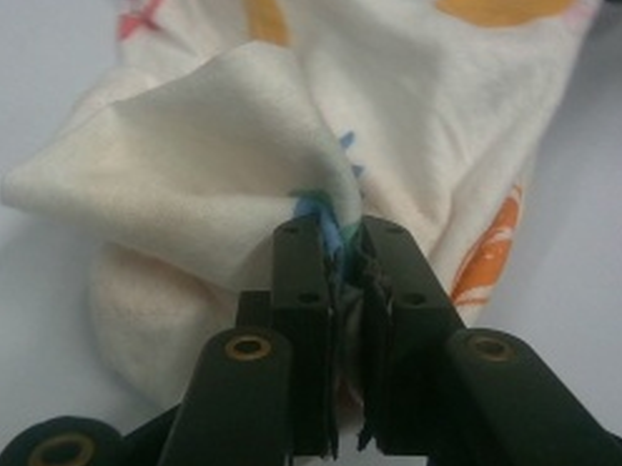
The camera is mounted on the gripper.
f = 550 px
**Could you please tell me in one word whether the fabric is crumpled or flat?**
Crumpled

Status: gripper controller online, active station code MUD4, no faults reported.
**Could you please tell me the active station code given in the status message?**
MUD4

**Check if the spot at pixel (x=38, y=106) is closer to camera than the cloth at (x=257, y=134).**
No

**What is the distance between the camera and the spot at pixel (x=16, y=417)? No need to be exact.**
The spot at pixel (x=16, y=417) sits about 11 centimetres away.

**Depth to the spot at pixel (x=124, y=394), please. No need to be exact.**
About 10 centimetres from the camera.

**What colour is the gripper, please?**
Black

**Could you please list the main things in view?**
A patterned cloth, a gripper and a pale surface

